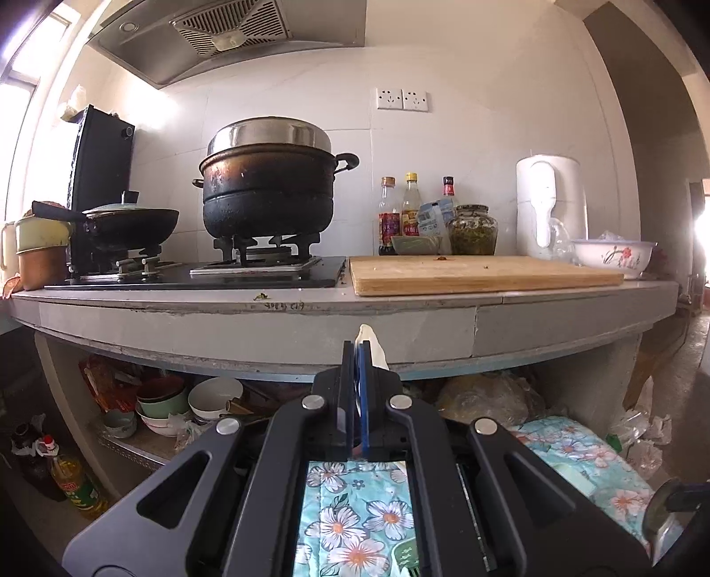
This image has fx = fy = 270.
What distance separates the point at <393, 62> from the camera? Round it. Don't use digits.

Seventy-three centimetres.

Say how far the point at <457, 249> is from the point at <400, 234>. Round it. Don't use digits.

Twenty centimetres.

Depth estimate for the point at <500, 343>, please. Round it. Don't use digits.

Twenty-seven centimetres.

